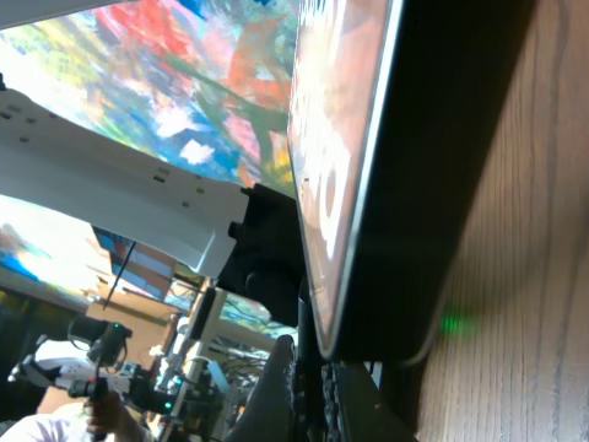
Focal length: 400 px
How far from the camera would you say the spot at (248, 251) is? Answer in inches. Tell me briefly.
Maybe 11.6 in.
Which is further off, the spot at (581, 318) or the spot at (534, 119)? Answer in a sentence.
It would be the spot at (534, 119).
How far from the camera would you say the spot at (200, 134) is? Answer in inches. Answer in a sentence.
That's 48.4 in.
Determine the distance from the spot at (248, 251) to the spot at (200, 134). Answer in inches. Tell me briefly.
Somewhere around 39.7 in.
